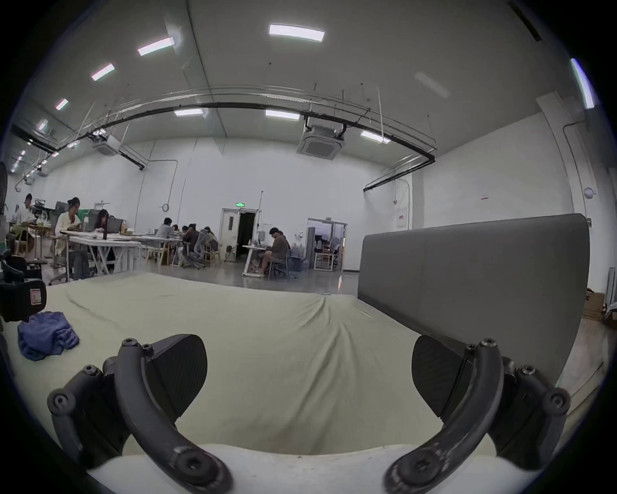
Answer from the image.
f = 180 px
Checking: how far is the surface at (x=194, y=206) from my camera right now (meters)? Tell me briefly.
Approximately 6.39 meters.
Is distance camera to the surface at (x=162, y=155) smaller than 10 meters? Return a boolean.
True
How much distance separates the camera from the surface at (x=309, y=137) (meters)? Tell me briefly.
Roughly 3.63 meters from the viewpoint.
